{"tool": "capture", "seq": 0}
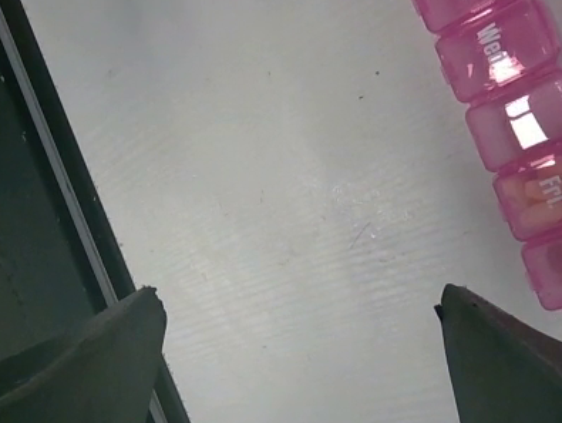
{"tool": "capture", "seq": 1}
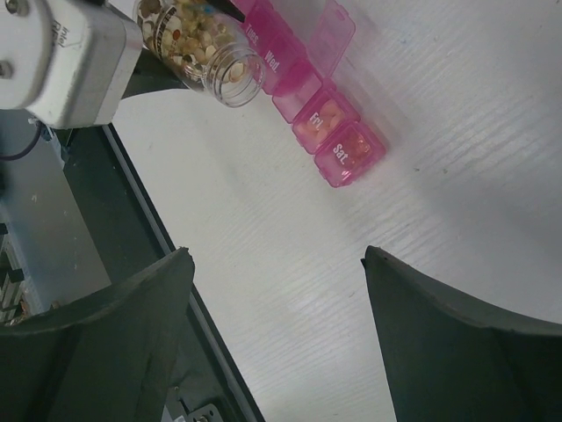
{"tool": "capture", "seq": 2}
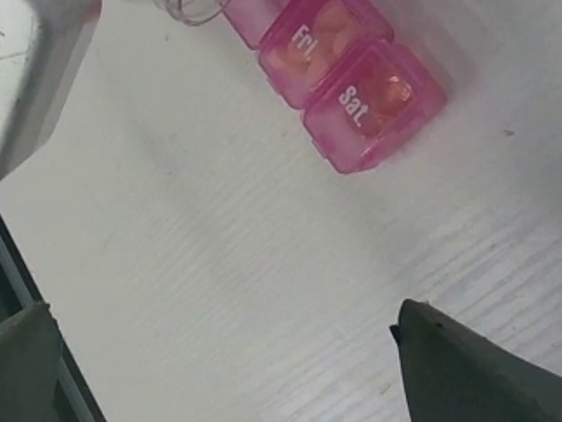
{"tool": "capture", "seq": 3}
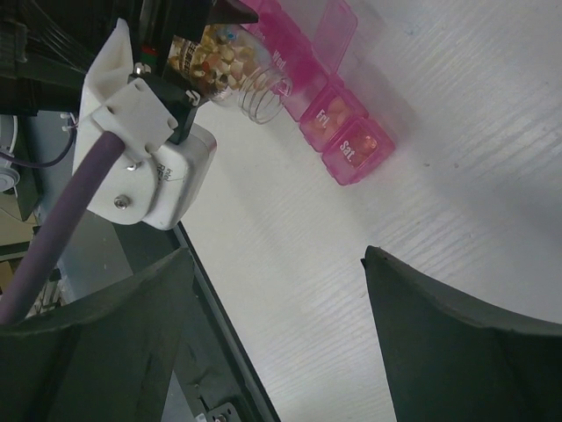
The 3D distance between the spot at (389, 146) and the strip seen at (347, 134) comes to 2.7 cm.
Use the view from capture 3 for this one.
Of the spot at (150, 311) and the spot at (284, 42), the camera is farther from the spot at (284, 42).
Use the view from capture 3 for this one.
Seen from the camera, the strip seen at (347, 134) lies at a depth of 21.5 cm.
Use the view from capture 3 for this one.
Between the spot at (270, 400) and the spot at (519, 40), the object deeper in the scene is the spot at (270, 400).
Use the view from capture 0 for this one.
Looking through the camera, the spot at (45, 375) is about 8.8 cm away.
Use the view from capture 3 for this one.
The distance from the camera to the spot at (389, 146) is 21.1 cm.
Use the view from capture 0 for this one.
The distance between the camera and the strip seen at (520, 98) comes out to 20.0 cm.
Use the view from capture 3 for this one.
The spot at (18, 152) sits 78.7 cm from the camera.
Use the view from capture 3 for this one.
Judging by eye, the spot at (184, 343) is 43.8 cm from the camera.
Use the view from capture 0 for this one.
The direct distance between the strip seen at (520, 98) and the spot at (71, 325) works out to 29.6 cm.
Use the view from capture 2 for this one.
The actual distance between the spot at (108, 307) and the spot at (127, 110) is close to 10.3 cm.
